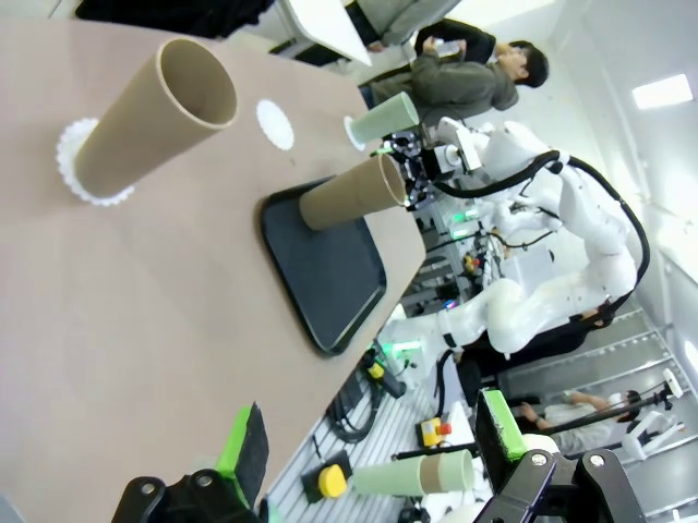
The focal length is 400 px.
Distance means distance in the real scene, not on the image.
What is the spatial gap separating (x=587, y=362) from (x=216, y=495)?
429.9cm

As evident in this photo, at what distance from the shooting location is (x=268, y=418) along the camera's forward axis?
0.443 m

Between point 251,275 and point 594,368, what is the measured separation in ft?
13.062

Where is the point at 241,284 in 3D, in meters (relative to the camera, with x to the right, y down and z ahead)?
(-0.123, 0.018, 0.475)

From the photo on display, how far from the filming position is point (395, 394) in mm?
960

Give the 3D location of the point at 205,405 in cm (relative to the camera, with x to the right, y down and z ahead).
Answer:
(-14.2, 14.2, 38.0)

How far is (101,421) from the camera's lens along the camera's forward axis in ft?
0.935

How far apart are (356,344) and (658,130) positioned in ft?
12.423

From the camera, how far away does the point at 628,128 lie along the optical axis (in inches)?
123.52

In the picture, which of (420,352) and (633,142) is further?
(633,142)

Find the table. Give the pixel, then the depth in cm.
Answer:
(131,327), 34.6 cm

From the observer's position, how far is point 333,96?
2.958 feet

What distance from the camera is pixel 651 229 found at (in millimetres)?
3142

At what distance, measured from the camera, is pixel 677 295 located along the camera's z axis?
2.789 m

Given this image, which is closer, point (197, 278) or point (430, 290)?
point (197, 278)

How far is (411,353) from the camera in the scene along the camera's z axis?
1.038m

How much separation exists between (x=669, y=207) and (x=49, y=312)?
4.204m

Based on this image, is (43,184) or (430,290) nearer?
(43,184)
